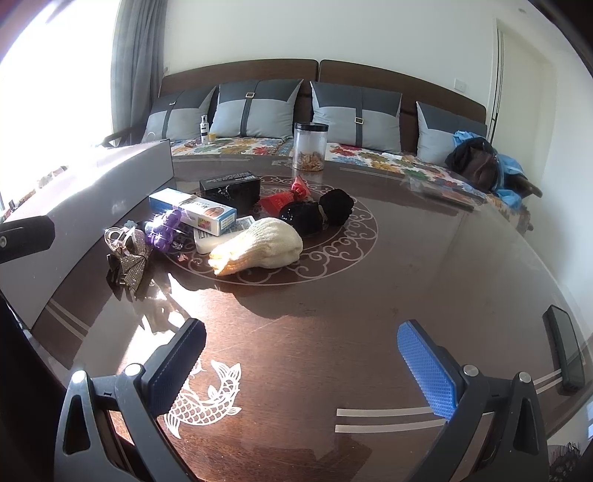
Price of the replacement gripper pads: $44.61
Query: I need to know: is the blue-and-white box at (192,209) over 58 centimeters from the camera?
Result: Nope.
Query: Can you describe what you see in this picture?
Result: My two gripper fingers are over a shiny brown table holding a cluster of small items, including boxes, a clear jar and a cream-coloured object, with grey cushions along a seat behind it.
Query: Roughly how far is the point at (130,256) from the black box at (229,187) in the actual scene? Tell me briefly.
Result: Close to 18.4 centimeters.
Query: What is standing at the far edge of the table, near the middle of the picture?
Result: It is a clear jar with a dark lid.
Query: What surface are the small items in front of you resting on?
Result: A shiny dark brown table
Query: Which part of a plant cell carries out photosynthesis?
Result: The chloroplast
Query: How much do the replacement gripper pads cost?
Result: $44.61
